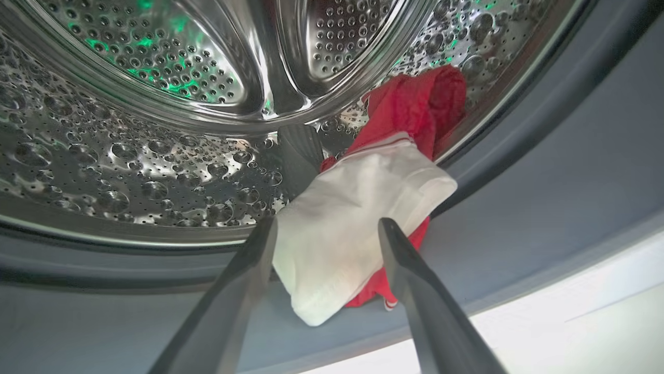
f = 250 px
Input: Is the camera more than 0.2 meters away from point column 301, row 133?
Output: Yes.
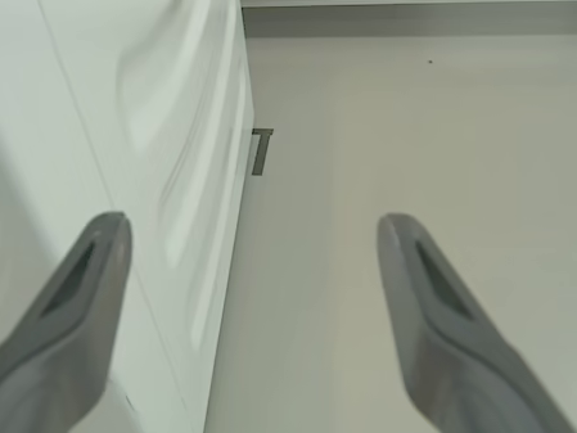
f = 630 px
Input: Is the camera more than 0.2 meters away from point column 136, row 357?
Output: Yes.
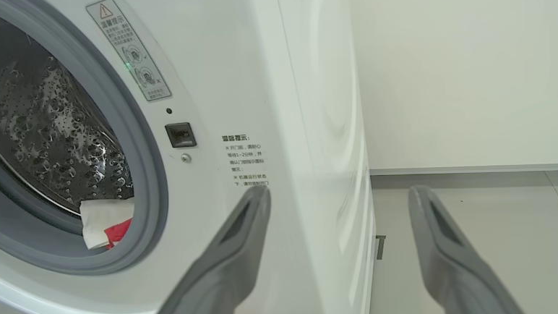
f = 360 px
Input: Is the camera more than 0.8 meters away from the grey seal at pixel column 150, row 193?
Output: No.
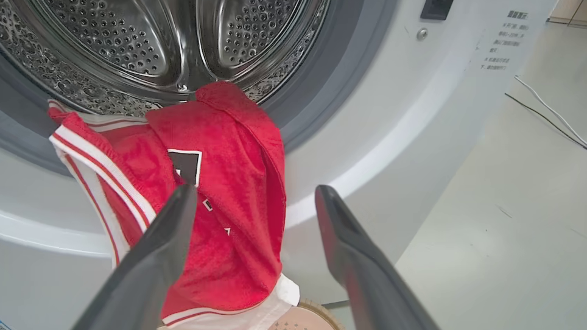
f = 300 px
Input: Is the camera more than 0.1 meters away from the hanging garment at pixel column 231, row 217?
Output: Yes.
